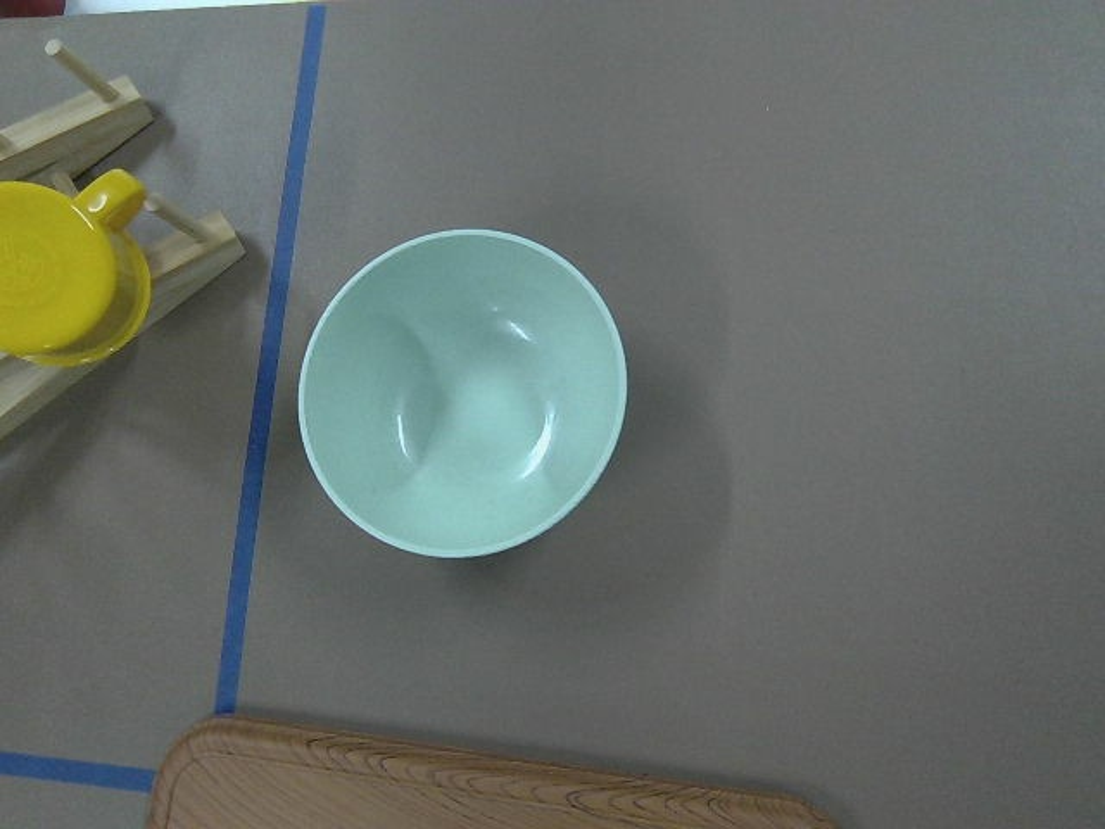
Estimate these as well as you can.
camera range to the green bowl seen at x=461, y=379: 37.1 cm.
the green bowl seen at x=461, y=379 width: 13.3 cm.
